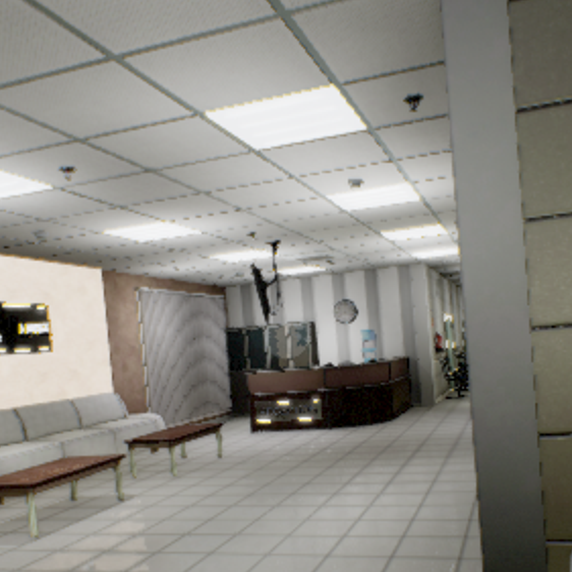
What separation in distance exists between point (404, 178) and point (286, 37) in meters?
3.52

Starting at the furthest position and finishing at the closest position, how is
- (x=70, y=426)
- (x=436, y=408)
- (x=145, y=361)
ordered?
1. (x=436, y=408)
2. (x=145, y=361)
3. (x=70, y=426)

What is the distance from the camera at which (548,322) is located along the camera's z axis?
2966 mm

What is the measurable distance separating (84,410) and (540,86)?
913 centimetres

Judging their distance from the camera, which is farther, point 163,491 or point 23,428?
point 23,428

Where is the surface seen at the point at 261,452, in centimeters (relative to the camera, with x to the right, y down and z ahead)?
(-37, 269, 1006)

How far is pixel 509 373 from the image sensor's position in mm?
2979

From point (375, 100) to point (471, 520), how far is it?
11.4ft

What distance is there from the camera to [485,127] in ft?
10.2

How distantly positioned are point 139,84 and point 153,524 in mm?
4100

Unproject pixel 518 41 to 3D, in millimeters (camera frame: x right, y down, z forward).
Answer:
(1066, -1085, 3113)

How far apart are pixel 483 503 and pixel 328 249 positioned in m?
8.86

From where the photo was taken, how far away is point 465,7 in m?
3.18

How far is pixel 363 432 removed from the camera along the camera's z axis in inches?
446

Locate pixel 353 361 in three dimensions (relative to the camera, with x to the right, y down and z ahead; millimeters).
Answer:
(1640, 1896, 15490)

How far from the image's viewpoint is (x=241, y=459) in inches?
380

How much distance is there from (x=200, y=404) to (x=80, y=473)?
7.64m

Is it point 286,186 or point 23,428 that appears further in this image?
point 23,428

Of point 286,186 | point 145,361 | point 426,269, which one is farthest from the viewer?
point 426,269

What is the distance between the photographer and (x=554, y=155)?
3018 millimetres

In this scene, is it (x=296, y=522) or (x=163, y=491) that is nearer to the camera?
(x=296, y=522)

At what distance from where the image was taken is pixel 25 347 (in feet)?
32.1

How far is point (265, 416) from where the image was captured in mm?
12540
